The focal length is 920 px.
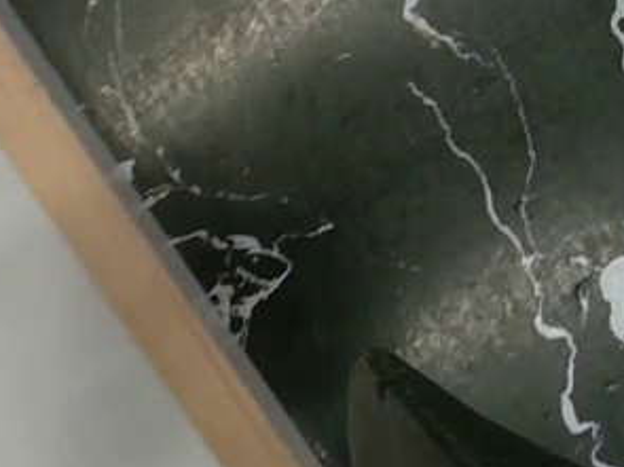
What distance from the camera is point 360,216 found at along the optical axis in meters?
0.21

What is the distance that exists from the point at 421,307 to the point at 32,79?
0.10 meters

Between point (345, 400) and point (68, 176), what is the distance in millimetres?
84

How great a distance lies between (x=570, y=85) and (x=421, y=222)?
0.142ft

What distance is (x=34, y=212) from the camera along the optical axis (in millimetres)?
211

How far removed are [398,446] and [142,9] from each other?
0.424ft

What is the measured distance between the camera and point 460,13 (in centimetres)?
20.7

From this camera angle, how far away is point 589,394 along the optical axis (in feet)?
0.73

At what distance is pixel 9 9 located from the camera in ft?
0.67

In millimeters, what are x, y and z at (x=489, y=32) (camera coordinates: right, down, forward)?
(38, -44, 208)

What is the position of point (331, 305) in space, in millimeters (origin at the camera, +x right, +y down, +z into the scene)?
(4, 17, 217)

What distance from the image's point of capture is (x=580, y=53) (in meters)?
0.21

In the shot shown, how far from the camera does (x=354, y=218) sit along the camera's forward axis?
214 millimetres

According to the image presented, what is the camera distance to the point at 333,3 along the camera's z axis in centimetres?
20.6

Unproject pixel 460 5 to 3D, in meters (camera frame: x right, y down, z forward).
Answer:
(0.031, -0.049, 0.207)

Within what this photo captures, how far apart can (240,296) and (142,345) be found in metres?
0.03

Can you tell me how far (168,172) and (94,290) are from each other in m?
0.03

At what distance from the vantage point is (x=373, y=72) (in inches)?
8.21
